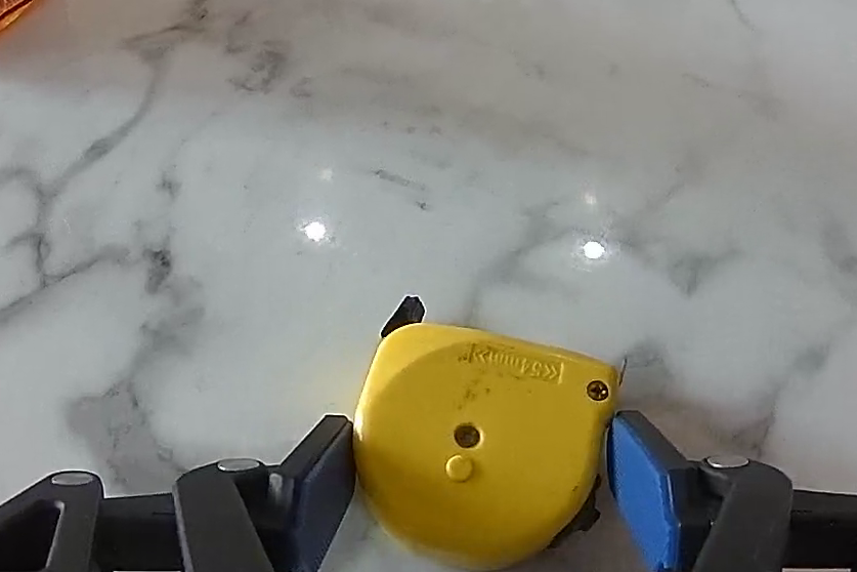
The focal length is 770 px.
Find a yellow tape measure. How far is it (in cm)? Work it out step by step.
Location: (475, 431)
Edges: (355, 419), (596, 478)
Span in pixels = sqrt((596 - 355)^2 + (478 - 419)^2) = 248 px
Real span: about 4.7 cm
Distance from the camera = focal length * real span / span in pixels = 770 * 4.7 / 248 = 14.6 cm
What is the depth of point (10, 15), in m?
0.240
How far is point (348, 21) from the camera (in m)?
0.250
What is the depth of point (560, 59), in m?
0.247
